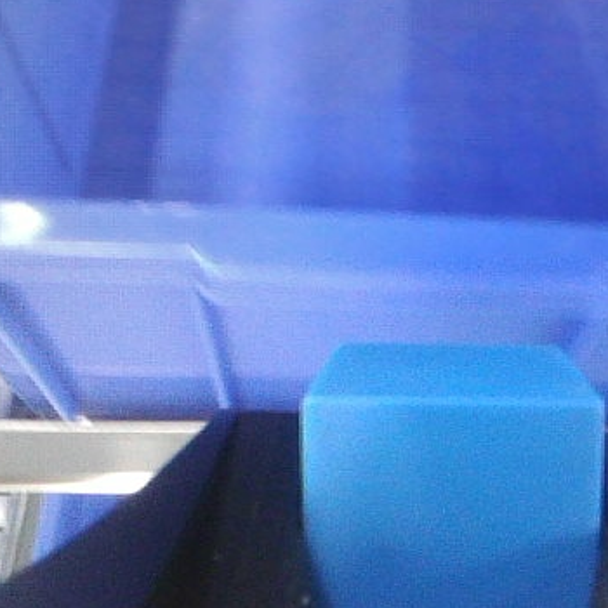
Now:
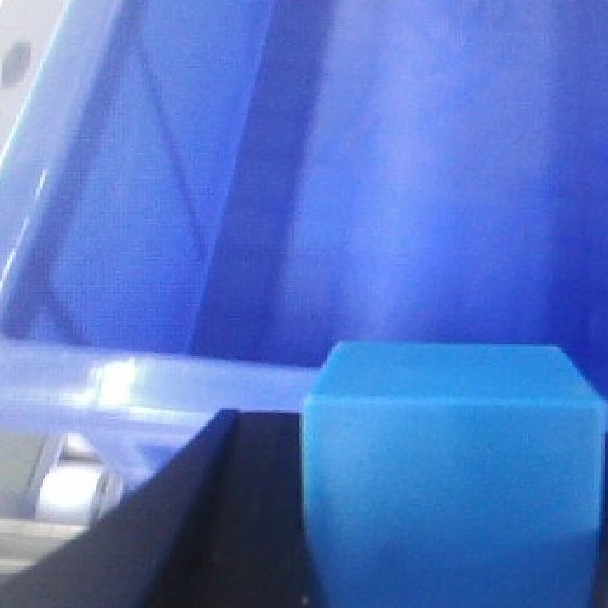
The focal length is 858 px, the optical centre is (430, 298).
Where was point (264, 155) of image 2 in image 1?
[126, 80]
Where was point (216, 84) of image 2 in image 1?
[63, 5]
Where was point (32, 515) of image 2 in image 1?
out of view
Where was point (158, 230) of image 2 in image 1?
[8, 134]
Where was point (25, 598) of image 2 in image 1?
on the gripper
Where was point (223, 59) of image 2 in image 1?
out of view
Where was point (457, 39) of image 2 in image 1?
out of view
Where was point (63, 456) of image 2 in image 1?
out of view
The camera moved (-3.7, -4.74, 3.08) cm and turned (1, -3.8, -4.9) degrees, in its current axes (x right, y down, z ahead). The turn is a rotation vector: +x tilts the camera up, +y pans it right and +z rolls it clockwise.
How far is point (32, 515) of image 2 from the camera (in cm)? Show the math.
Match in image 1: out of view, so can't triangulate
Depth ≈ 35.2 cm
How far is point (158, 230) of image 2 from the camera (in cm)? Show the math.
Match in image 1: (8, 134)
Lens distortion: small
With the camera's turn undone = (8, 134) rotated by (-1, 3.8, 4.9) degrees = (92, 122)
Shift in y = 122 - 230 = -108 px
Pixels from centre = 122 - 298 = -176 px
Depth = (focal length * move down - pixels from centre * move ahead) / shift = (858 * (-4.74) - (-176) * 3.08) / (-108) = (-4066.92 - (-542.08)) / (-108) = -3524.84 / (-108) = 32.6 cm
